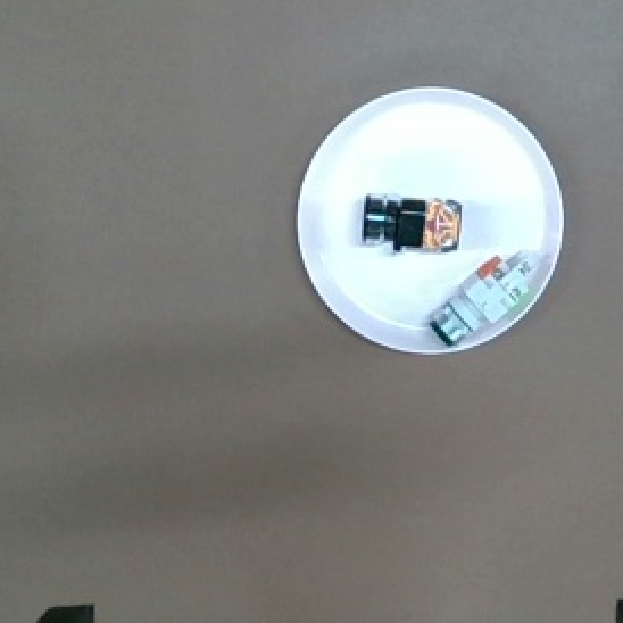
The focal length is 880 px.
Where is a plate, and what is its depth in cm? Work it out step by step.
Location: (421, 142)
Edge pixels: (430, 87), (430, 353)
Apparent size = 353 - 87 = 266 px
Physical size: about 18.5 cm
Distance from the camera = focal length * physical size / apparent size = 880 * 18.5 / 266 = 61.2 cm
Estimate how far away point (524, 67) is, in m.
0.61
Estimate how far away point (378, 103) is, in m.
0.60
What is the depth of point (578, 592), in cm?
67.0
